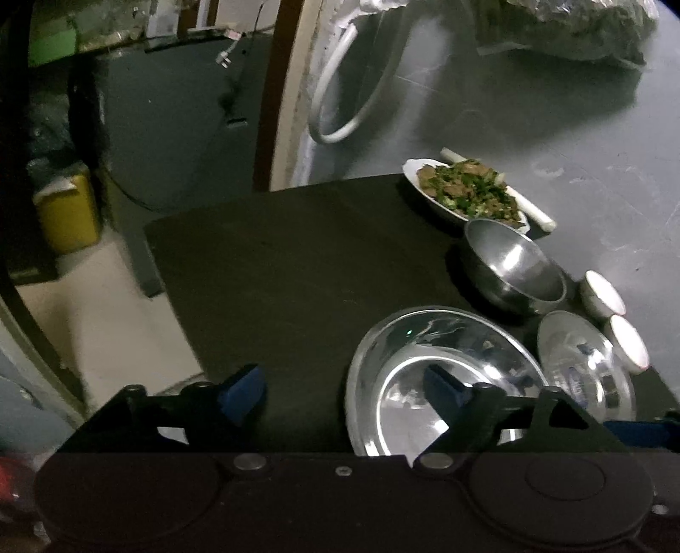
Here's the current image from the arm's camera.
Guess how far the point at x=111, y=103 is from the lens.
52 cm
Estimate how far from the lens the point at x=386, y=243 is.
33 cm
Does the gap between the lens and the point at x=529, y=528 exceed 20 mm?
yes
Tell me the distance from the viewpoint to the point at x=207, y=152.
82 cm
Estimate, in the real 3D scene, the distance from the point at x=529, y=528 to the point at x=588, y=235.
49 cm
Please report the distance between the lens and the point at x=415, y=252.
33 cm
